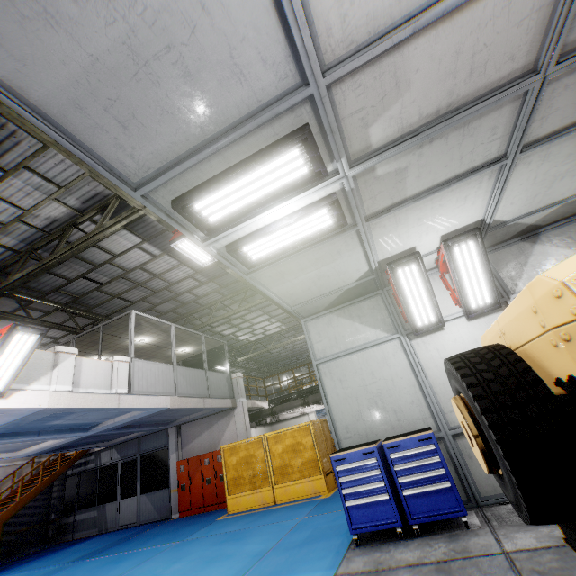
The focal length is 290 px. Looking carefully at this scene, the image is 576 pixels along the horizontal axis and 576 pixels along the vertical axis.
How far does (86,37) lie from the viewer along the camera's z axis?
182 centimetres

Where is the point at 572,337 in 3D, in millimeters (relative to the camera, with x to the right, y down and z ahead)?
(1301, 224, 1315)

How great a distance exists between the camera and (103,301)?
13.1m

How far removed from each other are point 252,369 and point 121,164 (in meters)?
24.9

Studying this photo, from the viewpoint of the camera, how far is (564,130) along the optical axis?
3496mm

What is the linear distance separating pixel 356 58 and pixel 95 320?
52.7 ft

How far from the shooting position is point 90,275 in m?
11.4

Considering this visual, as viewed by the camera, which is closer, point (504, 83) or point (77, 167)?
point (504, 83)

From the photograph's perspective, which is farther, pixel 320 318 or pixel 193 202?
pixel 320 318

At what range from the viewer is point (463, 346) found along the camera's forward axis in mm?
5426

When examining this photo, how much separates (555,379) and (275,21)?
2.80m

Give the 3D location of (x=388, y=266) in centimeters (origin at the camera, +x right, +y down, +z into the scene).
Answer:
(183, -39, 525)

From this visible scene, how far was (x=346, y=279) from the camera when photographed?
568cm

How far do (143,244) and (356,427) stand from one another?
9303 mm

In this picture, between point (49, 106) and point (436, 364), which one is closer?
point (49, 106)

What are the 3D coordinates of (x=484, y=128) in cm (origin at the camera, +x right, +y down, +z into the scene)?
(218, -177, 319)

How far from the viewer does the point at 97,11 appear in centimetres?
173

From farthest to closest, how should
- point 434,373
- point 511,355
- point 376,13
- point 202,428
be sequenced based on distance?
point 202,428, point 434,373, point 376,13, point 511,355

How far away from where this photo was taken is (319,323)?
672 cm

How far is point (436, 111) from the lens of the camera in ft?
9.38

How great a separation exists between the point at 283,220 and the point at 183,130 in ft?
5.07

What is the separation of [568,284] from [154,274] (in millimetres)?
12855

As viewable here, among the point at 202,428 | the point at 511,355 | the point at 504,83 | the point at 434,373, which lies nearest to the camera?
the point at 511,355
